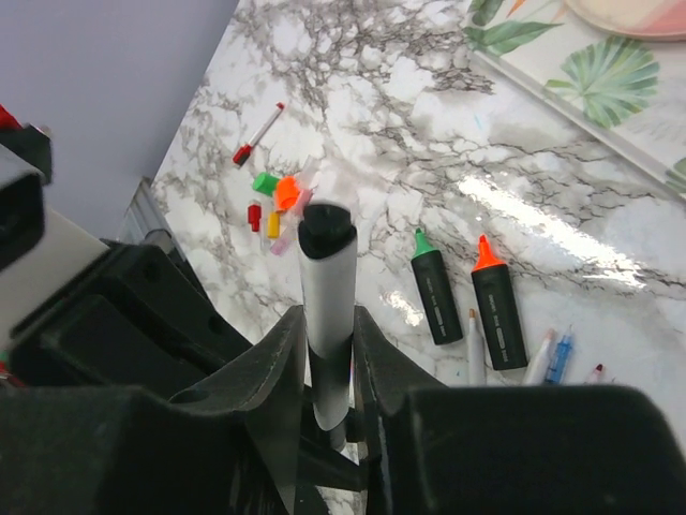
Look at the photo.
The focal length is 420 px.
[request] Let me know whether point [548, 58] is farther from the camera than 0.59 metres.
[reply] no
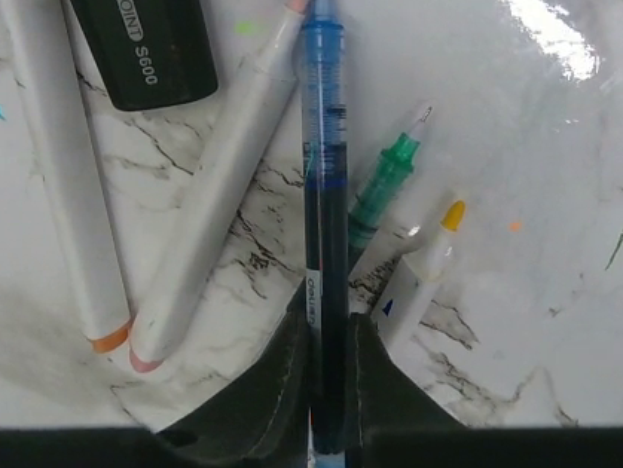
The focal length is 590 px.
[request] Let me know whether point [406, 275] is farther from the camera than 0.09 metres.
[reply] yes
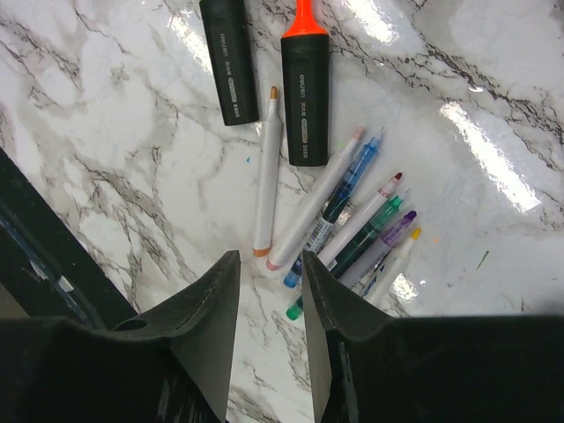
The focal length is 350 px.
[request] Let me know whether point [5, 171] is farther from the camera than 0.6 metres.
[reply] no
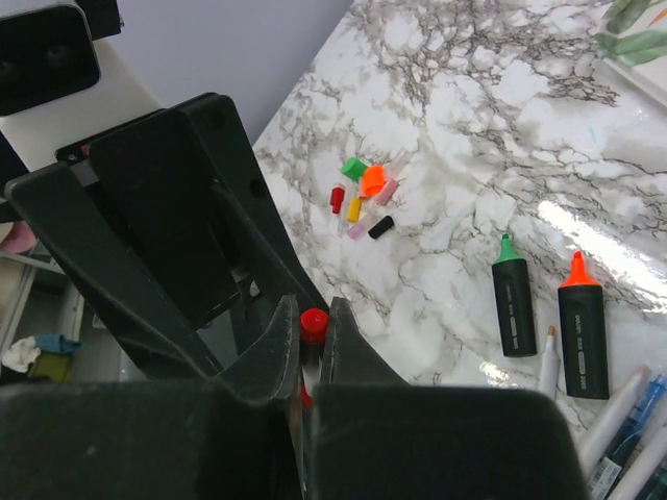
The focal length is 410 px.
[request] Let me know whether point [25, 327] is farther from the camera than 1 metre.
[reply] yes
